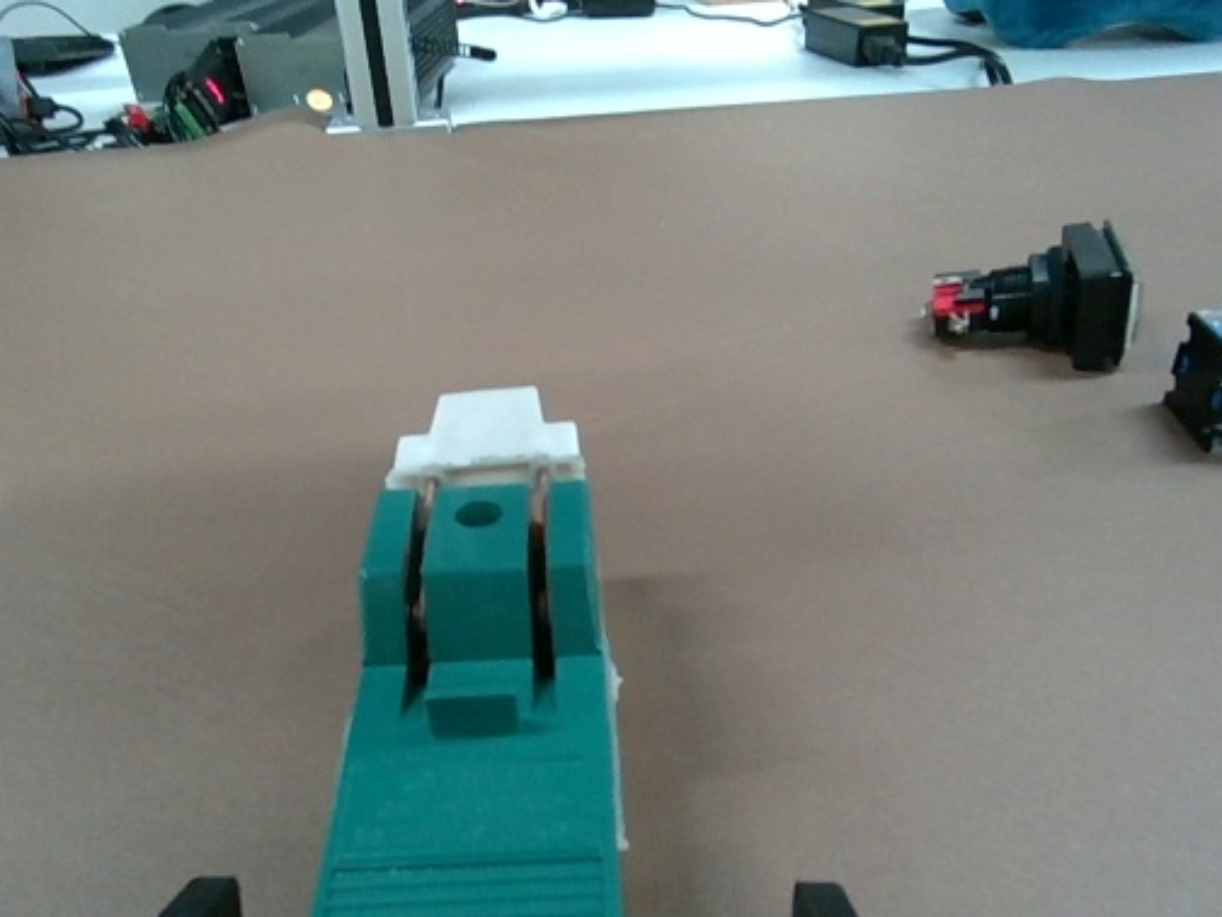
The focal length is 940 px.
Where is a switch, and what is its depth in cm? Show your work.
Pixel: (483, 816)
Edge pixels: (337, 775), (618, 762)
Size in the image = √((618 − 337)² + (775 − 762)²) = 281 px
True size ≈ 4.3 cm
Distance = focal length × true size ÷ size in the image = 940 × 4.3 ÷ 281 = 14.4 cm
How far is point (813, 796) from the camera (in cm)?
17.7
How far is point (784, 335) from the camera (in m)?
0.34
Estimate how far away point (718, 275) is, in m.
0.39
